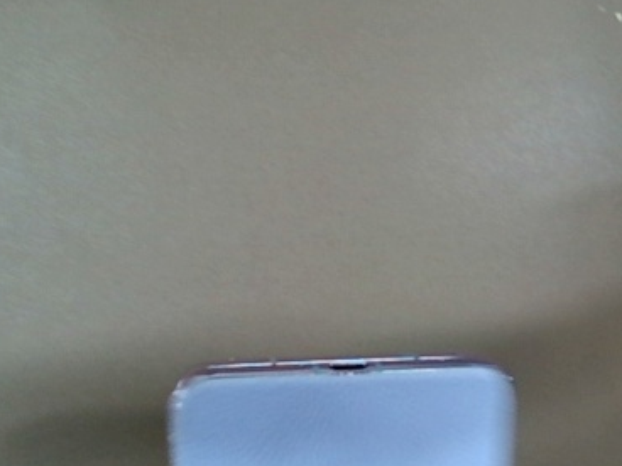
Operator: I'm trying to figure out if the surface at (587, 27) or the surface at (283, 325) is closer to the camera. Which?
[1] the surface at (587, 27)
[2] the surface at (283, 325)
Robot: [2] the surface at (283, 325)
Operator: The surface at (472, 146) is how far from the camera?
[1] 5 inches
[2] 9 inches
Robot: [2] 9 inches
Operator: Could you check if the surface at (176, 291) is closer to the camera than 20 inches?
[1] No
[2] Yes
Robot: [2] Yes
